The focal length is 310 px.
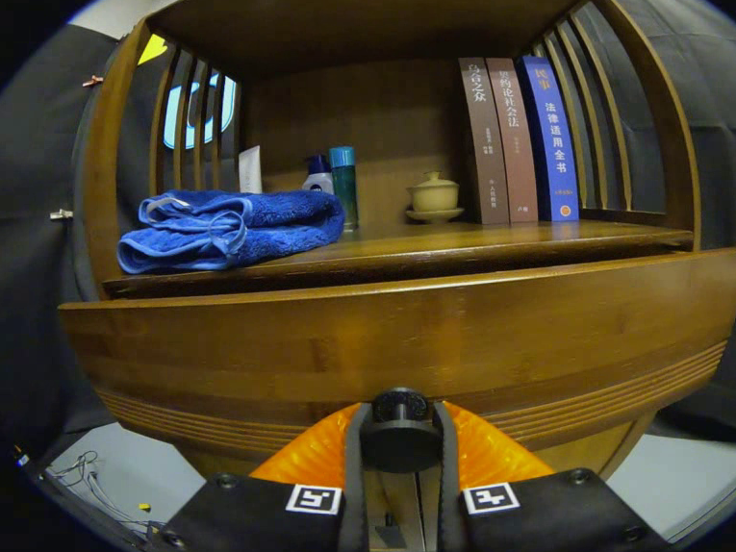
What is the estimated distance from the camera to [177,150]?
0.321m

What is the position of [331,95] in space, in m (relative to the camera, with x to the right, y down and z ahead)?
(-0.077, -0.371, 0.479)

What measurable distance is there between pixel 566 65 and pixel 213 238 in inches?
19.73

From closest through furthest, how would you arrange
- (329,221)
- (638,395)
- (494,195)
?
(638,395) < (329,221) < (494,195)

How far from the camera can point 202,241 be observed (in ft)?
0.655

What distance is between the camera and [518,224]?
0.315 meters

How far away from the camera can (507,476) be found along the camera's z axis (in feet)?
0.224

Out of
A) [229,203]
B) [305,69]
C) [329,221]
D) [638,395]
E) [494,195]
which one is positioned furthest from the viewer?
[305,69]

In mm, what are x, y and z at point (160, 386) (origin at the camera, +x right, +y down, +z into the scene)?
(-141, 82, 164)

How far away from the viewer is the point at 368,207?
0.522 metres

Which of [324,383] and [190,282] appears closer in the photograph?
[324,383]

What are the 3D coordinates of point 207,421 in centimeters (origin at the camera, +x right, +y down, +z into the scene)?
(-10.7, 10.6, 16.3)

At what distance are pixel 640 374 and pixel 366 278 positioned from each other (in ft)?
0.636

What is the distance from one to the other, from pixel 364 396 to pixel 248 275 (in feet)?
0.372

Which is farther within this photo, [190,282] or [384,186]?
[384,186]

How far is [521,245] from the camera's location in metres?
0.177

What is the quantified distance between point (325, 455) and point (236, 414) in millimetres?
96

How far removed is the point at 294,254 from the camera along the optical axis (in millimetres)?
245

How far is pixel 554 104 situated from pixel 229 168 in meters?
0.495

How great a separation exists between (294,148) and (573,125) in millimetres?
446

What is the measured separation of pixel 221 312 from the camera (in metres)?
0.148

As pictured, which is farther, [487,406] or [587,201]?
[587,201]

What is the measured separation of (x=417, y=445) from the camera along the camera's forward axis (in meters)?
0.106
